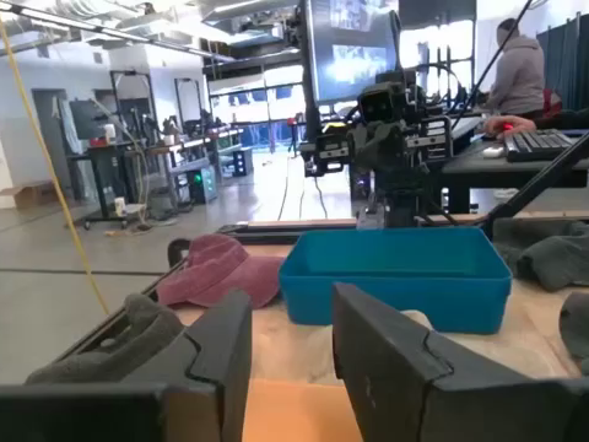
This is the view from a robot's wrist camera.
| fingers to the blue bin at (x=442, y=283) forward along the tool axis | 26.8 centimeters. |
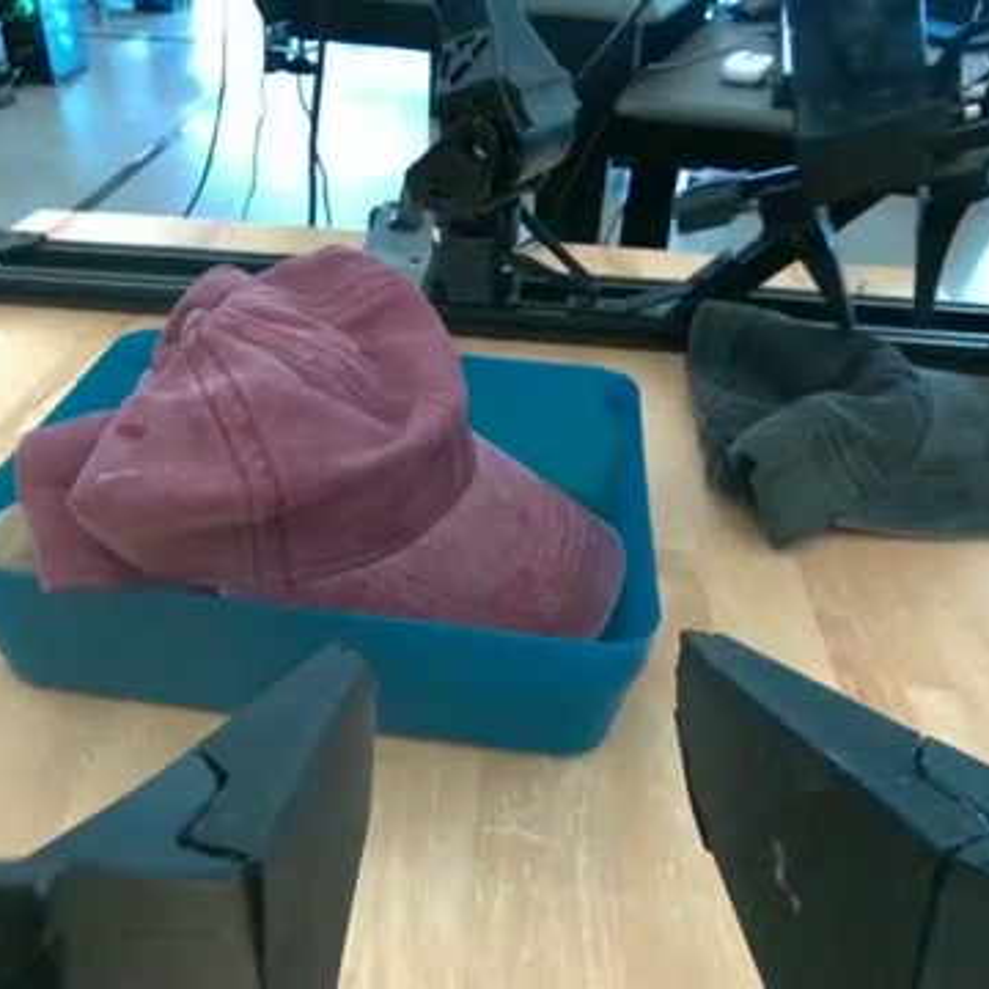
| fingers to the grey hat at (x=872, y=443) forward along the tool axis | 31.4 centimeters. |
